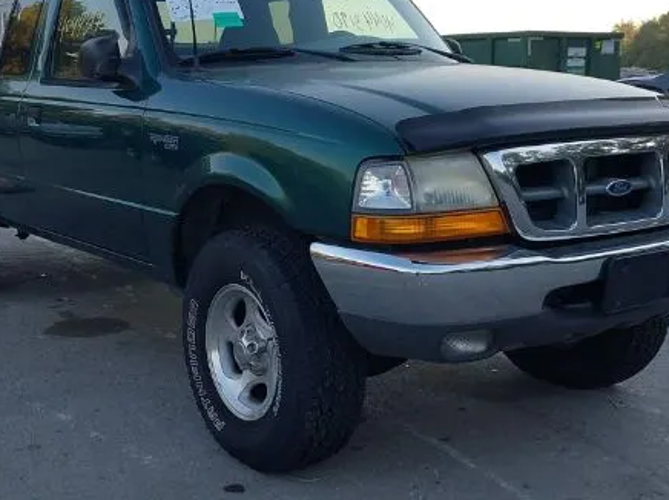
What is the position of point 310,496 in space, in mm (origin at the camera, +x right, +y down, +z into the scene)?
(-83, 846, 3551)

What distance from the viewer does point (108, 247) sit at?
465cm

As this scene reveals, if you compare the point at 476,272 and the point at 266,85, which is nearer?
the point at 476,272

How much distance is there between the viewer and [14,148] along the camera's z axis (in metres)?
5.24

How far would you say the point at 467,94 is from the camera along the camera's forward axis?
3.57 metres

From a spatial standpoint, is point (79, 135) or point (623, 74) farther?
point (623, 74)

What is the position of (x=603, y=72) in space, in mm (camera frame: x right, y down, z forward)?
(5446, -3600, 21149)

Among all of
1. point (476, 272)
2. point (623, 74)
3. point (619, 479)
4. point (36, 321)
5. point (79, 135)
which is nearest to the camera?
point (476, 272)

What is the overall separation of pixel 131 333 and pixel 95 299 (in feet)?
2.76

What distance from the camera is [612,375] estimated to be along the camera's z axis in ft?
15.0

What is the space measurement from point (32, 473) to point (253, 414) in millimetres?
835

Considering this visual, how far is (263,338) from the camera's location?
372 centimetres

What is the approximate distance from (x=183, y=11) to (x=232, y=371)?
1583mm

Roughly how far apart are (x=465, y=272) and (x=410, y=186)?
32 cm

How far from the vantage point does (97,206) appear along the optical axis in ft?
15.1

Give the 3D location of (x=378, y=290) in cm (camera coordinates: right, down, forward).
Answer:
(13, 13, 320)

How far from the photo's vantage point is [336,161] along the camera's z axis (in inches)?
130

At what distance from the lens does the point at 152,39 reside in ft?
14.2

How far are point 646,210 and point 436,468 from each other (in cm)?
119

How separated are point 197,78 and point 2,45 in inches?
78.6

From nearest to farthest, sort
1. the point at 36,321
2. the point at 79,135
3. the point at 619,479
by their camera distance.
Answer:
the point at 619,479, the point at 79,135, the point at 36,321

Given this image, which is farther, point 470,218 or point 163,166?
point 163,166

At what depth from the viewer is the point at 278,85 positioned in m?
3.79
